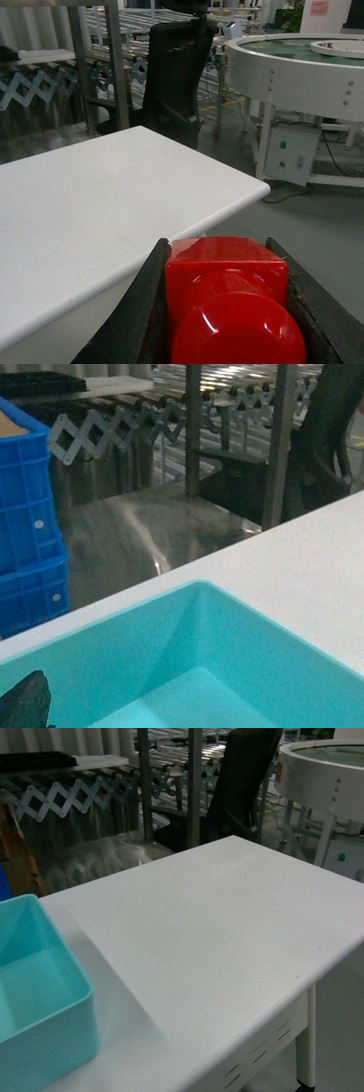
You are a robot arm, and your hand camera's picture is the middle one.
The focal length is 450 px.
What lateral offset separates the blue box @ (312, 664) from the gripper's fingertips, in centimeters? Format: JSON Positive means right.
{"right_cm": 7.8}
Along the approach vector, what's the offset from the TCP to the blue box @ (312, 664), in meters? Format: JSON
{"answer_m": 0.182}
